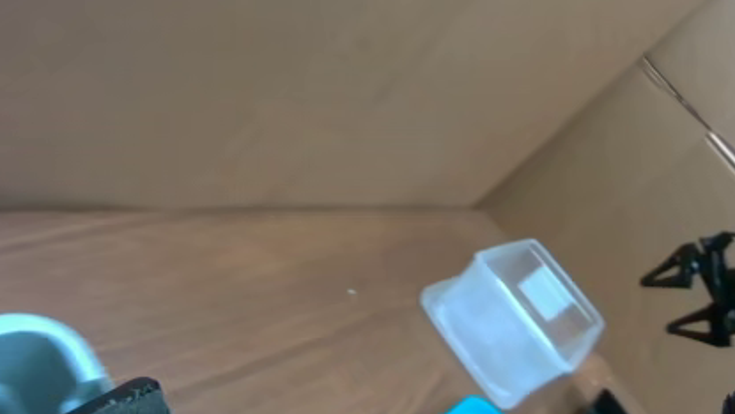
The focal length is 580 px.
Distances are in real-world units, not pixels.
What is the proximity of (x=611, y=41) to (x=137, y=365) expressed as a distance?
785 millimetres

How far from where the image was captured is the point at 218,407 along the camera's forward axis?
17.03 inches

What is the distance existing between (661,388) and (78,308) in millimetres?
1115

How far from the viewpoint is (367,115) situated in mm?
612

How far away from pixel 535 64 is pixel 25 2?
0.60 metres

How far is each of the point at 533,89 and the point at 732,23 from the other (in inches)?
21.21

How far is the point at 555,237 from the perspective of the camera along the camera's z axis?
48.72 inches

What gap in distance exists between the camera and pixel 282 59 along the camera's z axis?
18.01 inches

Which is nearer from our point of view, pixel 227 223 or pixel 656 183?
pixel 227 223

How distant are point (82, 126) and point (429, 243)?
58.4cm

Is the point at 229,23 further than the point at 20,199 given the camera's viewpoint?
No

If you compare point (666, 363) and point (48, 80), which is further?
point (666, 363)

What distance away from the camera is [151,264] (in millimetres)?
488

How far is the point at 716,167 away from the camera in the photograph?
106.4 cm

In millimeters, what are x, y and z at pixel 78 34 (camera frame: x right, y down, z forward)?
(-161, -98, 348)

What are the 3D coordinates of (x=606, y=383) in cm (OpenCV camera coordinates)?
(45.5, 33.7, 104.5)

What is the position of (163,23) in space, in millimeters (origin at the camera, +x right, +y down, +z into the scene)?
(-123, -112, 370)

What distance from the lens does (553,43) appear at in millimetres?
730

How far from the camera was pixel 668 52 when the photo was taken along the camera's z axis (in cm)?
110.0

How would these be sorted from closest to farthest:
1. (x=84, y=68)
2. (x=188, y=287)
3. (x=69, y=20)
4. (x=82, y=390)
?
(x=82, y=390), (x=69, y=20), (x=84, y=68), (x=188, y=287)

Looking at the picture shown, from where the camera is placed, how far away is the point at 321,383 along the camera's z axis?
0.52 metres

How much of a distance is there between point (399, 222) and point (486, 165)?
23.8 cm

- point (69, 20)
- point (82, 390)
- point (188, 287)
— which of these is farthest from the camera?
point (188, 287)
